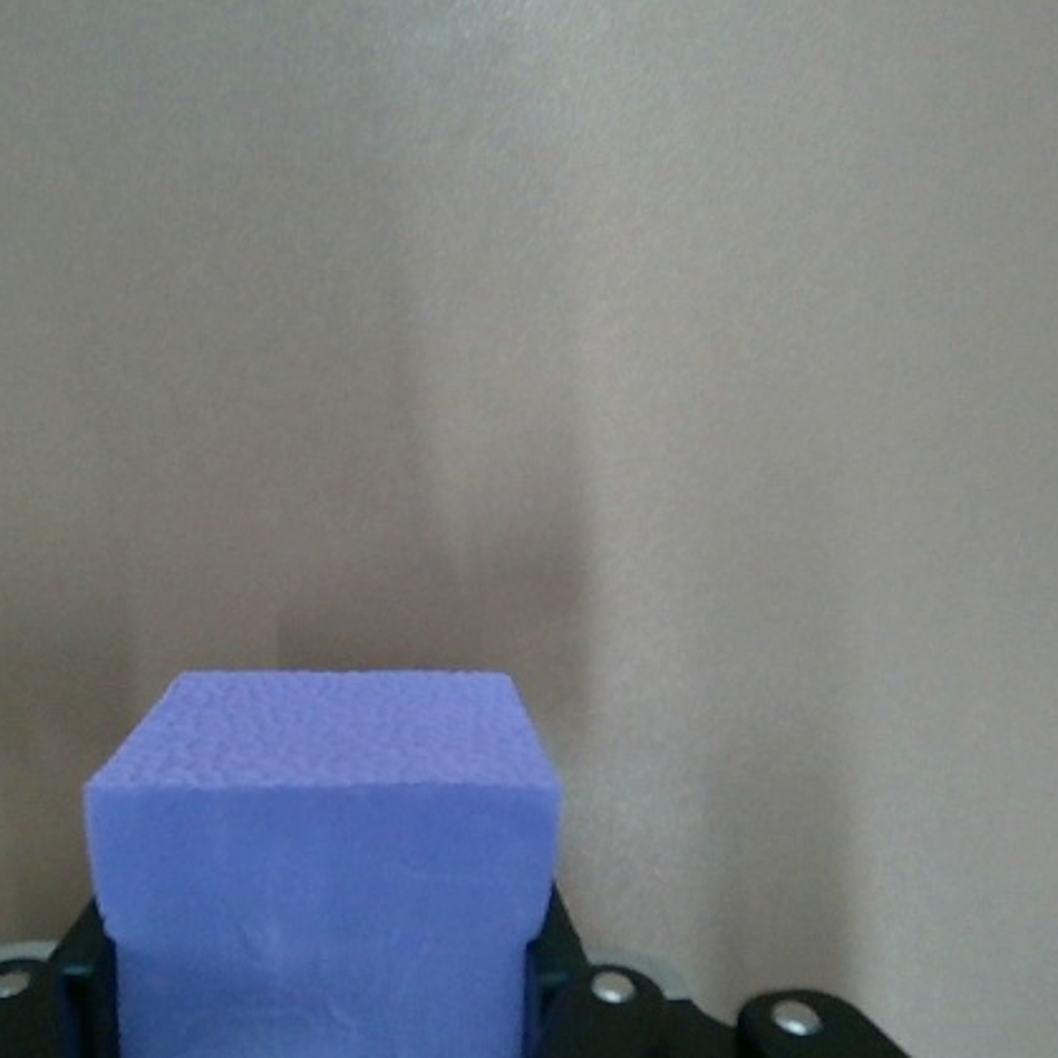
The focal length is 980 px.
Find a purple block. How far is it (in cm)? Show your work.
Position in the image: (323, 847)
Edges: (104, 914), (542, 914)
Size in pixels = 542 − 104 = 438 px
Physical size ≈ 5.6 cm
Distance from the camera = focal length × physical size ÷ size in pixels = 980 × 5.6 ÷ 438 = 12.5 cm
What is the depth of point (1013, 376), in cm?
18.1
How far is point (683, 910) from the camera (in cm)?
19.5
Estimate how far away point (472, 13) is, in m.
0.177
